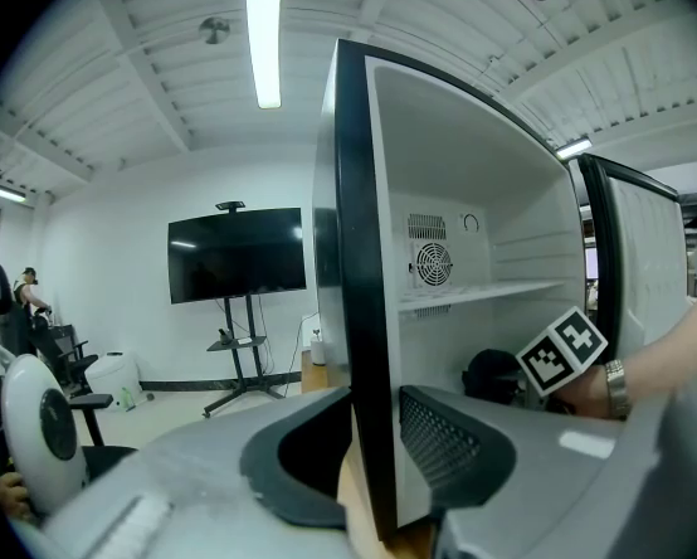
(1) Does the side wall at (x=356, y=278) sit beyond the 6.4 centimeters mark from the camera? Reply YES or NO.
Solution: YES
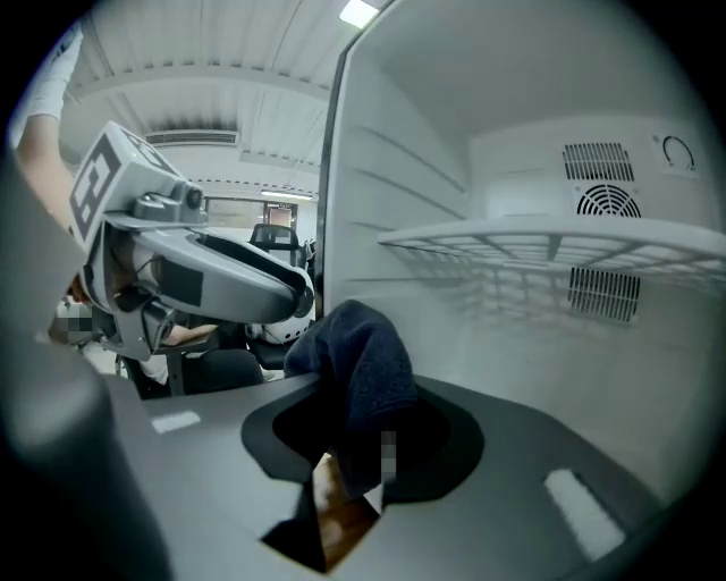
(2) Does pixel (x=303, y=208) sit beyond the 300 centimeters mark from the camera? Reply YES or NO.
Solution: YES
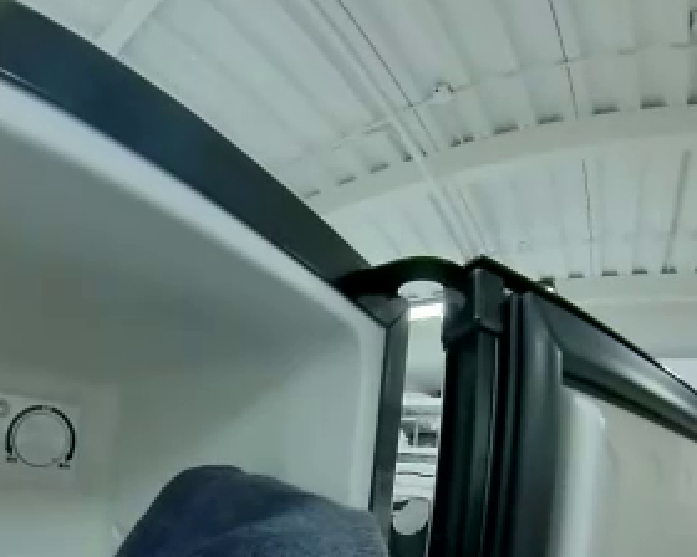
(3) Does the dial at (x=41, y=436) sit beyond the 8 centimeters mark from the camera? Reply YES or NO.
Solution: YES
